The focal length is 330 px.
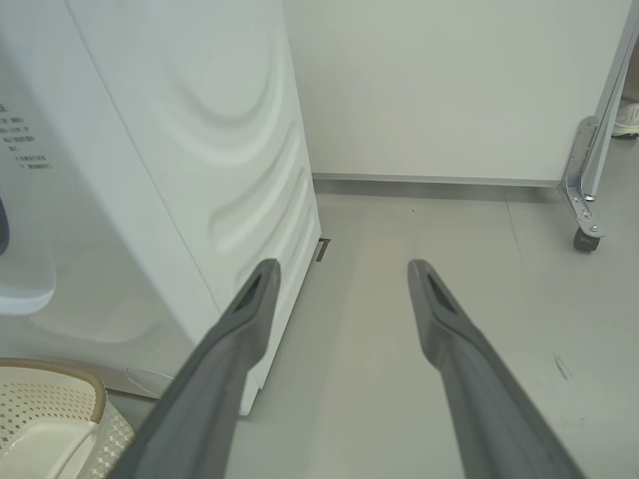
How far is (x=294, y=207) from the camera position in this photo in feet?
2.150

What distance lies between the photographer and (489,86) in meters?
0.717

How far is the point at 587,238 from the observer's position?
2.248 ft

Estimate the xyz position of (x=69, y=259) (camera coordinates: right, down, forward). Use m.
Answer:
(-0.232, 0.018, 0.302)

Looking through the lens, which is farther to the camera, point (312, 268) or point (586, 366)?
point (312, 268)

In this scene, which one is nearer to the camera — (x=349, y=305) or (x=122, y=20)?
(x=122, y=20)

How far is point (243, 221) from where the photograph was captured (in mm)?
452

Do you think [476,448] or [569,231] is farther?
[569,231]

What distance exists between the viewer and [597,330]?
0.566 m

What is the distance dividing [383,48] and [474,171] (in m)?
0.366

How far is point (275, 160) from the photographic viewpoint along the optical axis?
55.3cm

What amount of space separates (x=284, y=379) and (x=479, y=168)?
0.684 m

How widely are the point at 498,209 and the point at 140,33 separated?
87.0cm

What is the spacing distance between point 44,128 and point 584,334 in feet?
2.575

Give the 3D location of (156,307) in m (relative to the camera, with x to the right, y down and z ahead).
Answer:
(-0.165, 0.068, 0.326)

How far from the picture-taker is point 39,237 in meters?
0.328

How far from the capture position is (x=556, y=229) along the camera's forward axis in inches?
30.95

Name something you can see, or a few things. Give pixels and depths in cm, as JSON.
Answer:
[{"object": "basket", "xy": [18, 364], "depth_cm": 46.1}, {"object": "castor", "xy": [586, 239], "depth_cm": 68.9}]
